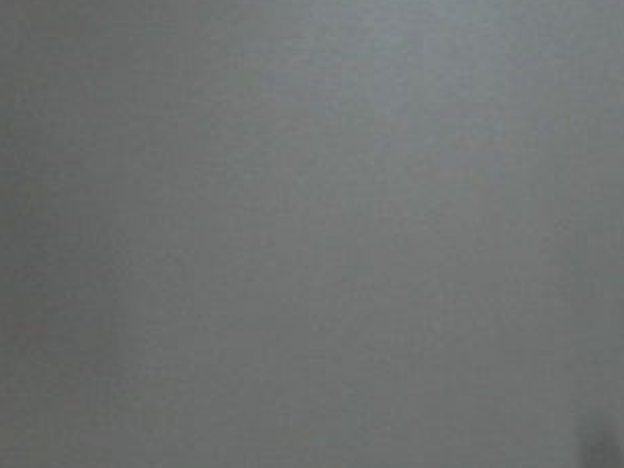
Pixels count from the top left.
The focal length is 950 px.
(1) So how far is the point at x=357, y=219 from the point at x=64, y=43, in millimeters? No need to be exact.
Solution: 110 millimetres
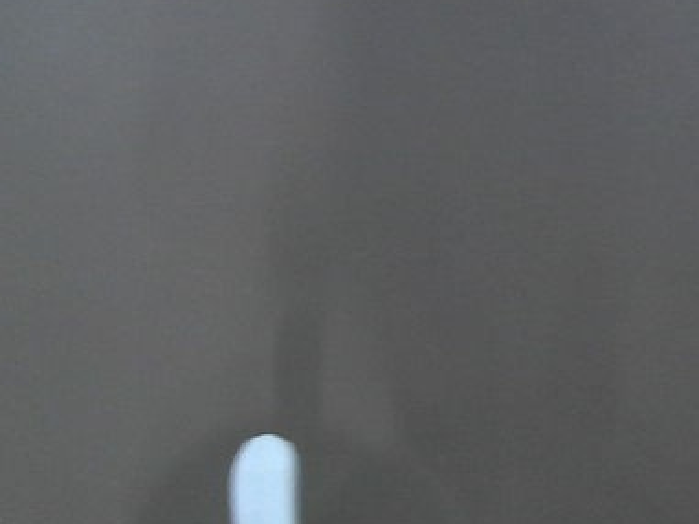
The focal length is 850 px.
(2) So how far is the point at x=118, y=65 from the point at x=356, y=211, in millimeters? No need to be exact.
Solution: 110 millimetres
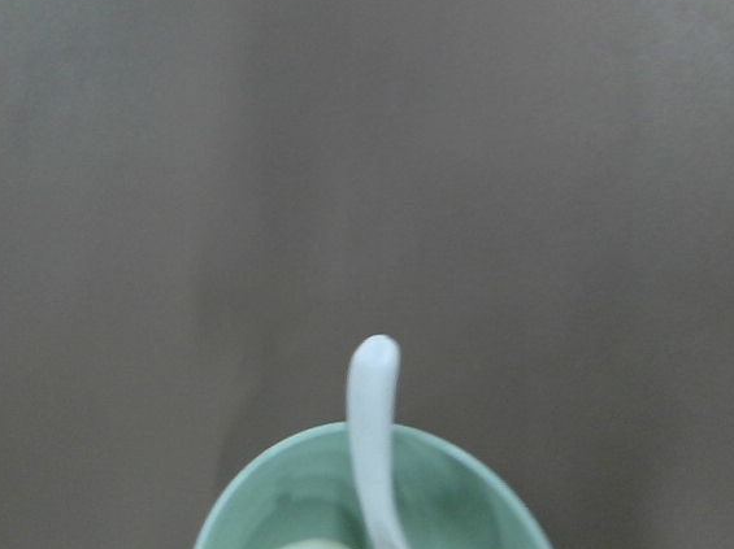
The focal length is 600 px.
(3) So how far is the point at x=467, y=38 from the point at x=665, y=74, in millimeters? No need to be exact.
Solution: 87 millimetres
